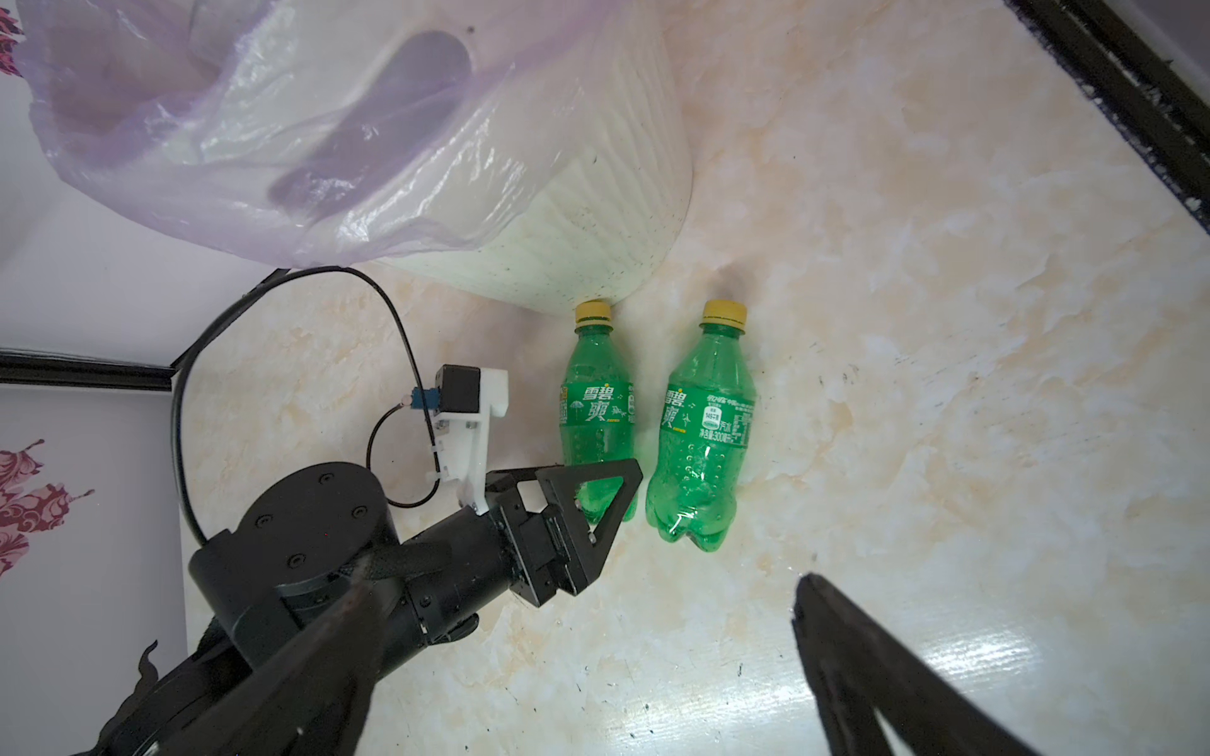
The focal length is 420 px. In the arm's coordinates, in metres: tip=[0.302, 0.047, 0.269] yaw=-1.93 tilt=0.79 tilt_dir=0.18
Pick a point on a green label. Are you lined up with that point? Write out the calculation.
Green label: pixel (708, 416)
Where the gripper would land if it went straight down: (731, 496)
Gap right in the picture ≈ -0.008 m
Gap up in the picture ≈ 0.049 m
Picture right, in the arm's axes = (cos(yaw), sin(yaw)) = (cos(-1.93), sin(-1.93)) = (-0.352, -0.936)
Picture up, in the arm's axes = (-sin(yaw), cos(yaw)) = (0.936, -0.352)
Move = gap right * picture right + gap up * picture up = -0.008 * (-0.352, -0.936) + 0.049 * (0.936, -0.352) = (0.049, -0.010) m
Target = tip + move = (0.302, 0.047) + (0.049, -0.010) = (0.351, 0.037) m
Distance to move = sqrt(0.049^2 + (-0.010)^2) = 0.050 m
Lined up (within 0.02 m)? 0.050 >= 0.02, so no
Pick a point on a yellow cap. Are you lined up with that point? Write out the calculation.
Yellow cap: pixel (725, 313)
Where the gripper would land if it went straight down: (731, 496)
Gap right in the picture ≈ 0.004 m
Gap up in the picture ≈ 0.117 m
Picture right, in the arm's axes = (cos(yaw), sin(yaw)) = (cos(-1.93), sin(-1.93)) = (-0.352, -0.936)
Picture up, in the arm's axes = (-sin(yaw), cos(yaw)) = (0.936, -0.352)
Move = gap right * picture right + gap up * picture up = 0.004 * (-0.352, -0.936) + 0.117 * (0.936, -0.352) = (0.108, -0.045) m
Target = tip + move = (0.302, 0.047) + (0.108, -0.045) = (0.410, 0.002) m
Distance to move = sqrt(0.108^2 + (-0.045)^2) = 0.117 m
Lined up (within 0.02 m)? 0.117 >= 0.02, so no
